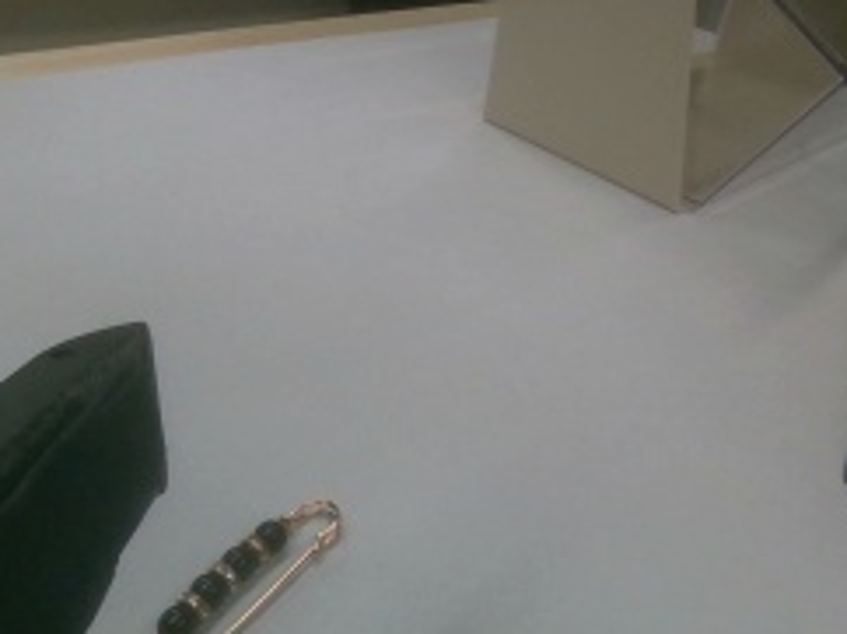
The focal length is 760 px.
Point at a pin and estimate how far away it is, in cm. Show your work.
Position in the image: (246, 586)
Opposite edges: (215, 564), (257, 611)
Apparent size = sqrt((257 - 215)^2 + (611 - 564)^2) = 63 px
True size: about 1.4 cm
Depth = focal length * true size / apparent size = 760 * 1.4 / 63 = 16.9 cm
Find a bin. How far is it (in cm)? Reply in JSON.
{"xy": [719, 33], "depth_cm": 31.8}
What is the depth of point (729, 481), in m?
0.21
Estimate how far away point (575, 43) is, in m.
0.36
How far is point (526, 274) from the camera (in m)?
0.29
